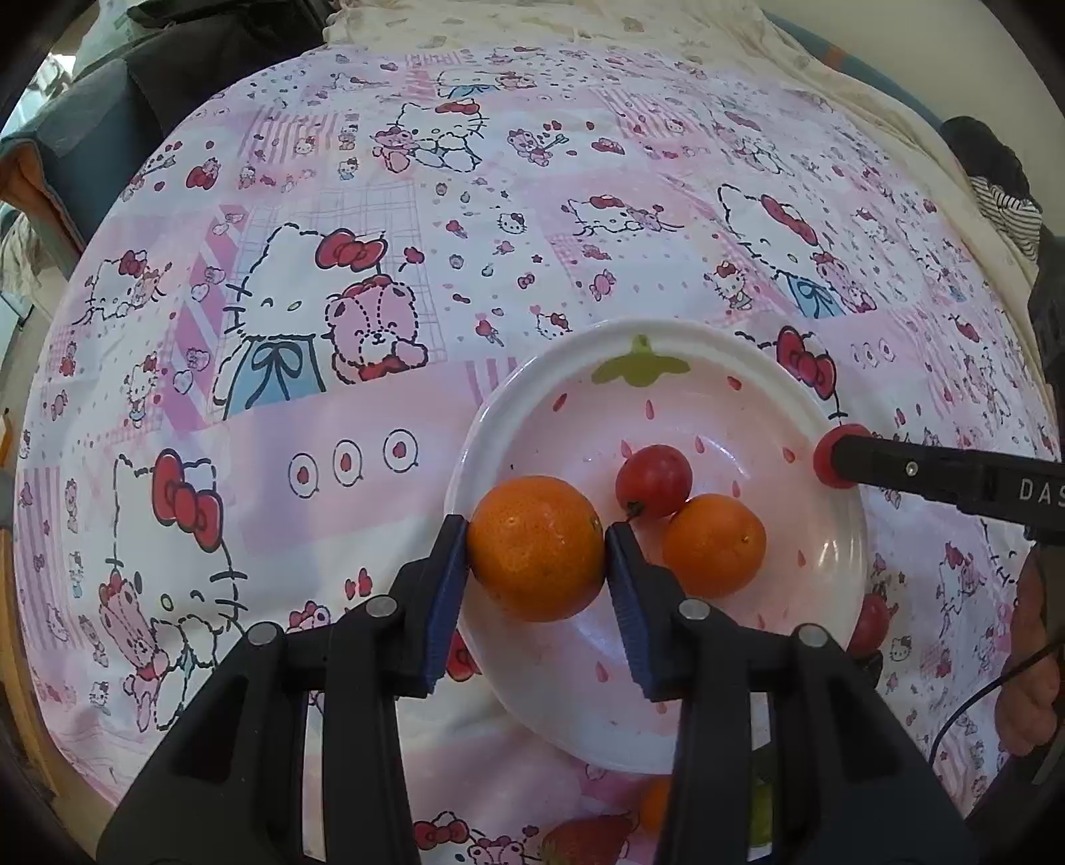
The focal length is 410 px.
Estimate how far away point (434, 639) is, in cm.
7.1
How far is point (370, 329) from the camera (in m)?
0.167
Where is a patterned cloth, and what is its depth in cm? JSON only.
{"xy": [333, 333], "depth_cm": 16.2}
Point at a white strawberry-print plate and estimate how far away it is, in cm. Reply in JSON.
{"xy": [673, 337], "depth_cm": 18.7}
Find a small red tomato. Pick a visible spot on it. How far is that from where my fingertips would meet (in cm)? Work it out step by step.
Where the fingertips would meet: pixel (534, 534), depth ≈ 13.1 cm
Small red tomato: pixel (654, 481), depth ≈ 15.2 cm
Forward = object depth - fingertip depth = 15.2 - 13.1 = 2.1 cm
Right of the fingertips ≈ 4.6 cm
Down from the fingertips ≈ -1.4 cm
Straight-line distance = √(forward² + right² + down²) = √(2.1² + 4.6² + (-1.4)²) = 5.2 cm
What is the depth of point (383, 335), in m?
0.167
